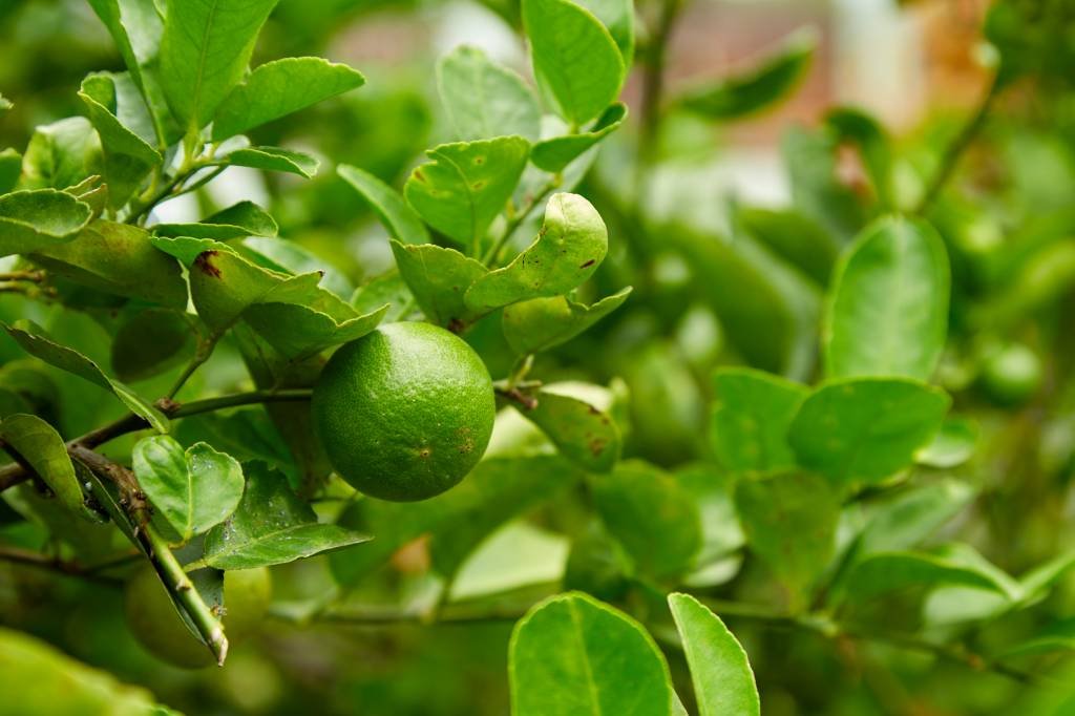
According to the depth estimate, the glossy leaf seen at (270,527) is 416 millimetres from the camera.
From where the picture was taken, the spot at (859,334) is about 554 millimetres away.
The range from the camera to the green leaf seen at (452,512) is 527 millimetres.
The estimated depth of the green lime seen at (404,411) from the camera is 416 millimetres.
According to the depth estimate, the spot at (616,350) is 716 millimetres from the camera.
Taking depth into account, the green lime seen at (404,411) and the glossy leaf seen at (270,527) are 42 millimetres apart.
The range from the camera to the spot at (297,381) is 436 millimetres.
